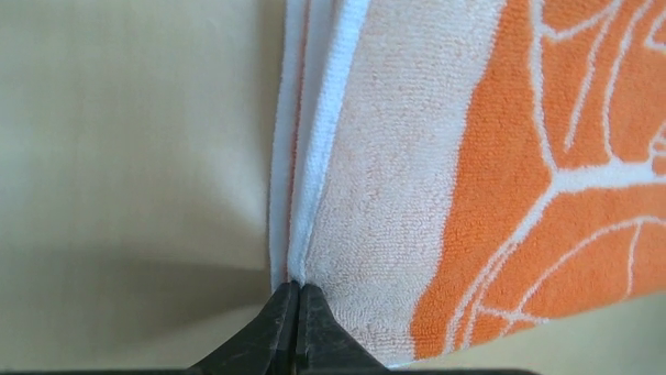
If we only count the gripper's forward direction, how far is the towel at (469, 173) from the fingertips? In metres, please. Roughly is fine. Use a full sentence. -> The remaining forward travel before the fingers are even with the towel at (469, 173) is 0.04 metres.
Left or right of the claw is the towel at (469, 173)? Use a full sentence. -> To grasp the towel at (469, 173), the jaws have to slide right.
